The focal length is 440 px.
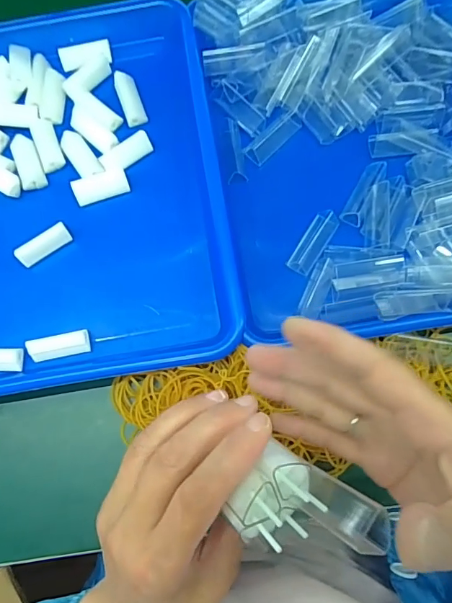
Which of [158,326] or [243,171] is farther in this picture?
[243,171]

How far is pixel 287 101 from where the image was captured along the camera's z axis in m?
0.395

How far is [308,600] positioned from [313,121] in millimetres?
381

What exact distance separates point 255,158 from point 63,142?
0.556 ft

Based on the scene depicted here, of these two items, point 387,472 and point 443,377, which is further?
point 443,377

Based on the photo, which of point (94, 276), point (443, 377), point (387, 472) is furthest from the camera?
point (94, 276)

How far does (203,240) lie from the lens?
0.379 meters

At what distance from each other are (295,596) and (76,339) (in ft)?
0.814

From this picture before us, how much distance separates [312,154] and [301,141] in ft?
0.049

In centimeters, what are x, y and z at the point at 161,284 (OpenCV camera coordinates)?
(-5.4, -1.3, 36.8)

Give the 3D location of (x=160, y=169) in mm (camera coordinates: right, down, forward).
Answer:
(-57, -113, 395)

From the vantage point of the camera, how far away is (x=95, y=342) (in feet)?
1.154

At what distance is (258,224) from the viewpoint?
0.385m

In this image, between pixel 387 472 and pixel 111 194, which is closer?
pixel 387 472

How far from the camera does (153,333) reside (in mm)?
353

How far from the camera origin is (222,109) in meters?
0.411

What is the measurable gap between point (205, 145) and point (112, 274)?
131mm

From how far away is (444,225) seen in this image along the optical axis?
1.186 feet

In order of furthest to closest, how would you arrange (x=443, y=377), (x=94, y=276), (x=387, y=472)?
1. (x=94, y=276)
2. (x=443, y=377)
3. (x=387, y=472)

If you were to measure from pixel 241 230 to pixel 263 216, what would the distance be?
2.3 cm

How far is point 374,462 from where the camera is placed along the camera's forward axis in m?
0.226

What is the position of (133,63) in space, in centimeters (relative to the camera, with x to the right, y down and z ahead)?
(-8.8, -22.2, 43.5)

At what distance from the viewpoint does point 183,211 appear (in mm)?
389
